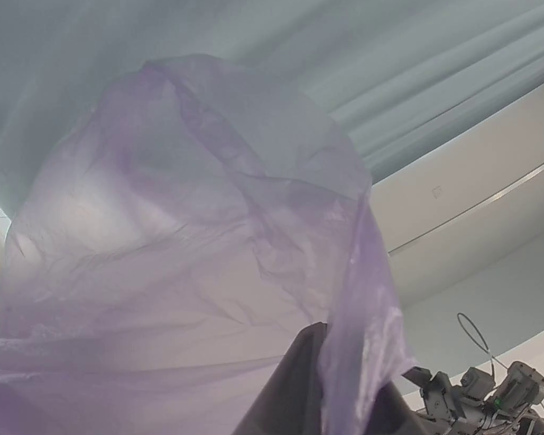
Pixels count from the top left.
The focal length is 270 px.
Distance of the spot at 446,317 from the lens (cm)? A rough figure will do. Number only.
157
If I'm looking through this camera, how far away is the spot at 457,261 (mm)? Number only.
1808
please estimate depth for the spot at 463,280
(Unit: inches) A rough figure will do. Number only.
71
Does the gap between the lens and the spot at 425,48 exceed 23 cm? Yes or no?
Yes.
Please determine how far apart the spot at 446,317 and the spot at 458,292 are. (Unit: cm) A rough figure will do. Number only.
29
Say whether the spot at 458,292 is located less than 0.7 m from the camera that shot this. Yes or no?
No.
